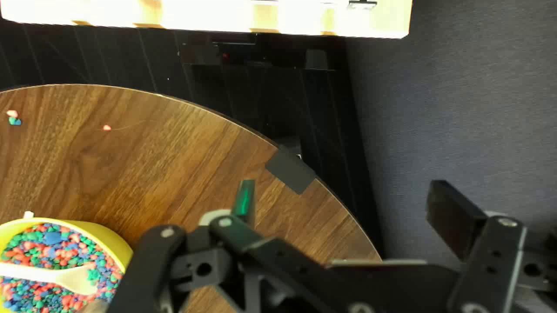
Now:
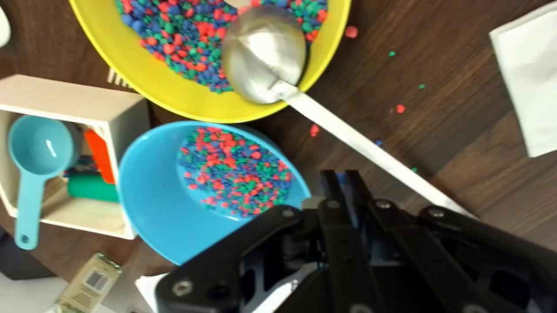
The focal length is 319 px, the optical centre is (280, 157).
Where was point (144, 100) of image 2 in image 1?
out of view
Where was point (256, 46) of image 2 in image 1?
out of view
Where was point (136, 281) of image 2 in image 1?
out of view
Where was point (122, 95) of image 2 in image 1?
out of view
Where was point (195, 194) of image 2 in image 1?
out of view
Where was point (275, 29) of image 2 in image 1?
out of view
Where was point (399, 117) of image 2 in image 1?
out of view
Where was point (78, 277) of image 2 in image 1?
out of view
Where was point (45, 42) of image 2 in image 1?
out of view
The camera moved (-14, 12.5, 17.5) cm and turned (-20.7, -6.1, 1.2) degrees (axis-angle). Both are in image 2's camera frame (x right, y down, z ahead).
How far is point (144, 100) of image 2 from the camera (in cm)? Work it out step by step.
In image 1: out of view, so can't triangulate
Estimated depth ≈ 30.6 cm
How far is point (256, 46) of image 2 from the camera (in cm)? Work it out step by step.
In image 1: out of view, so can't triangulate
Estimated depth ≈ 20.1 cm
